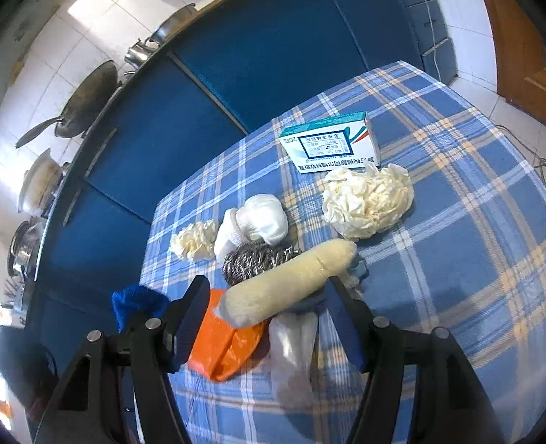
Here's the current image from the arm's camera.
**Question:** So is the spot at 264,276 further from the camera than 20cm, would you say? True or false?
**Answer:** False.

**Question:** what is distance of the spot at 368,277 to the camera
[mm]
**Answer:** 146mm.

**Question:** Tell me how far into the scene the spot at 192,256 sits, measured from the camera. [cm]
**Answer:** 22.8cm.

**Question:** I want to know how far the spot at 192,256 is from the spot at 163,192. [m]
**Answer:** 0.398m.

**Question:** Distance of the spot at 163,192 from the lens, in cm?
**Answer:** 54.5cm.

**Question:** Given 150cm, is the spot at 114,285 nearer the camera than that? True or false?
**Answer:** True.

